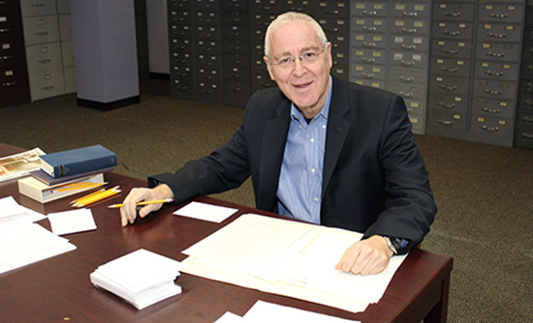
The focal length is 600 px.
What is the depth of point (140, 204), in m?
1.81
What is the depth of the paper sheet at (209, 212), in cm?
180.7
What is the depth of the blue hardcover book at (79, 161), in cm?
203.7
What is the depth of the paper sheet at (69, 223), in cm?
176.9
